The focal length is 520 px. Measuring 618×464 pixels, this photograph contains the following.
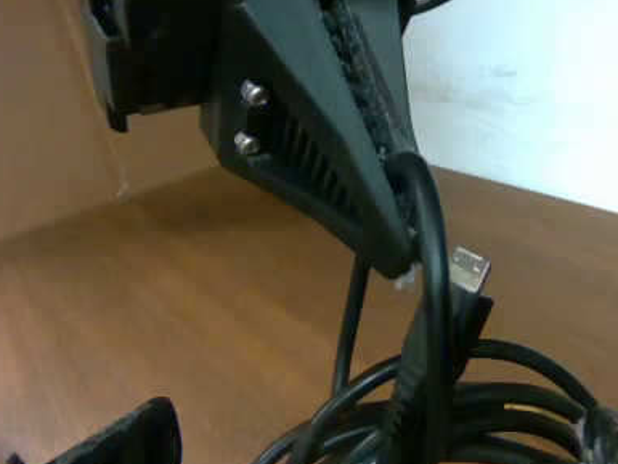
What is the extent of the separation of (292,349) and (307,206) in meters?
0.39

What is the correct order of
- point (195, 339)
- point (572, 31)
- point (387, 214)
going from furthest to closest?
point (572, 31) > point (195, 339) > point (387, 214)

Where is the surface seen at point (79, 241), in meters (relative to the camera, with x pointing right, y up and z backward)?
(-0.347, -0.015, -0.856)

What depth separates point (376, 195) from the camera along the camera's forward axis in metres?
0.13

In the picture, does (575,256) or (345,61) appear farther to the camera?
(575,256)

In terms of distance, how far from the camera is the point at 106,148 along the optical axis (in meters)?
0.96

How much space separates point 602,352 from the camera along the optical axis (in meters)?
0.44

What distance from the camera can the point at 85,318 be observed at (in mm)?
651

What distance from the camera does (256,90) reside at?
0.475 ft

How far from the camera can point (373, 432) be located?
0.380 feet

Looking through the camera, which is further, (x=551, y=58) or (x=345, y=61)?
(x=551, y=58)

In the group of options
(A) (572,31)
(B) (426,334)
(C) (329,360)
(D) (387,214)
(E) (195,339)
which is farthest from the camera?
(A) (572,31)

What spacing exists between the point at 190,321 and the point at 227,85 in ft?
1.60

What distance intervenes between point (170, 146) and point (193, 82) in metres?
0.90

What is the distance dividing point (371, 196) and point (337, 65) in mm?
35

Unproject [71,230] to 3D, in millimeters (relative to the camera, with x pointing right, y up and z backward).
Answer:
(-378, 2, -901)

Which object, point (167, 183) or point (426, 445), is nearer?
point (426, 445)

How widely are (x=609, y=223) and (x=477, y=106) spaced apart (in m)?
0.27

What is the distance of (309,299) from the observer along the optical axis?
1.991ft

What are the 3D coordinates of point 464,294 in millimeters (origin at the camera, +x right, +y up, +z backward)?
(32, -13, -104)

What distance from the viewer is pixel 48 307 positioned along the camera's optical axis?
2.261 ft

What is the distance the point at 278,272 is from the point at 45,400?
278 millimetres

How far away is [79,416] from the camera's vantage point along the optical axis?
1.651 feet
